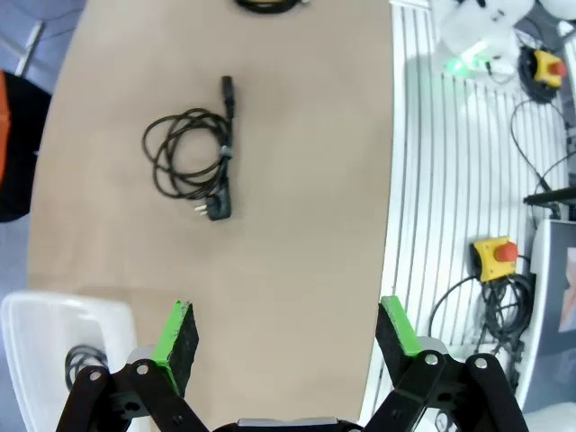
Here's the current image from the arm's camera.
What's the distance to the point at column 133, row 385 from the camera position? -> About 0.085 metres.
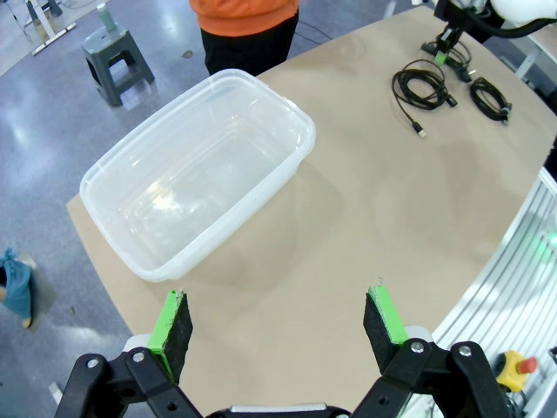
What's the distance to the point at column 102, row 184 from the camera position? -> About 0.434 metres.
